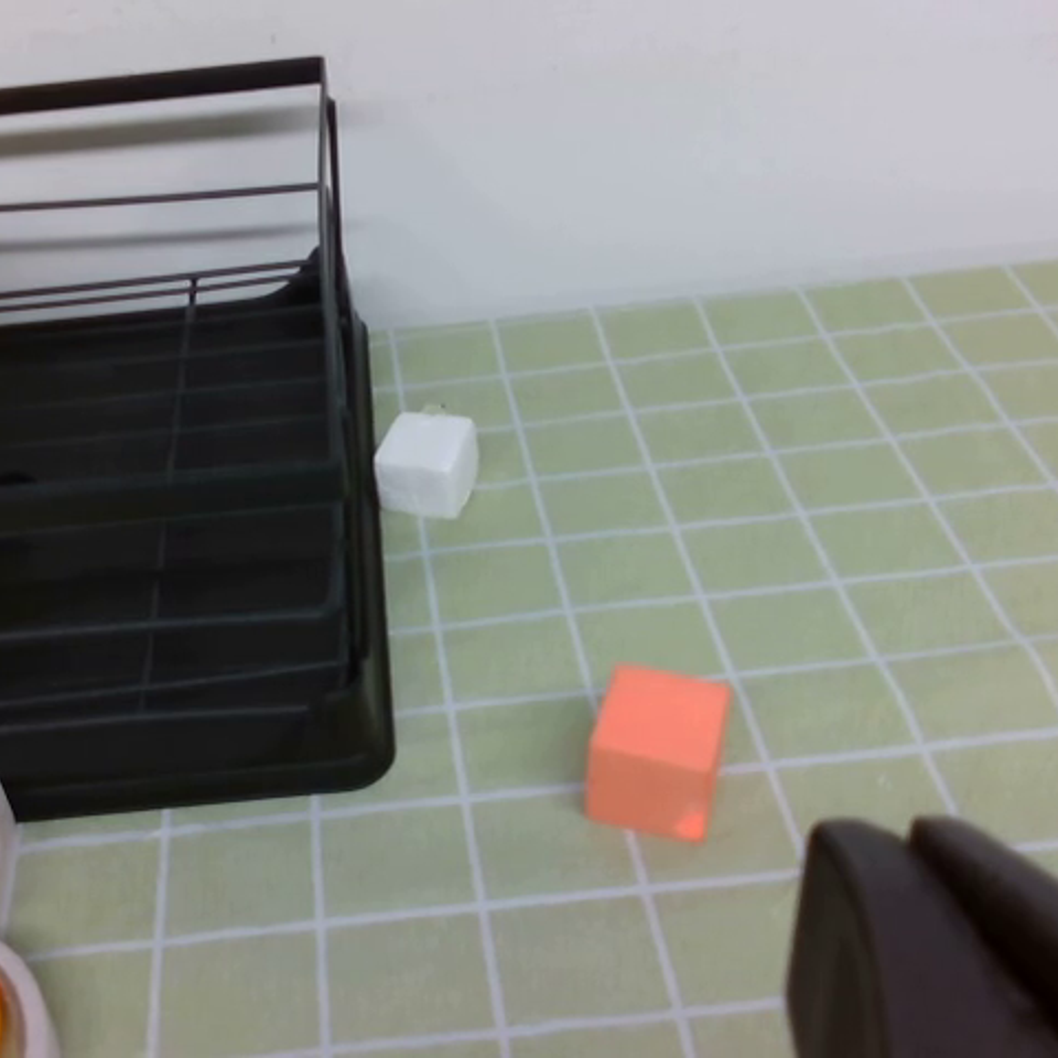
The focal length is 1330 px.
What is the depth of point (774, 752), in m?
0.459
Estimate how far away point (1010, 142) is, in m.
0.651
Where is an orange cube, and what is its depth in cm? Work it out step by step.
Pixel: (655, 752)
Endpoints: (638, 833), (669, 672)
Size in the image = √((669 - 638)² + (833 - 672)²) = 164 px
True size ≈ 5.3 cm
Depth = focal length × true size / size in the image = 1330 × 5.3 / 164 = 43.0 cm
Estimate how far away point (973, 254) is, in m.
0.689
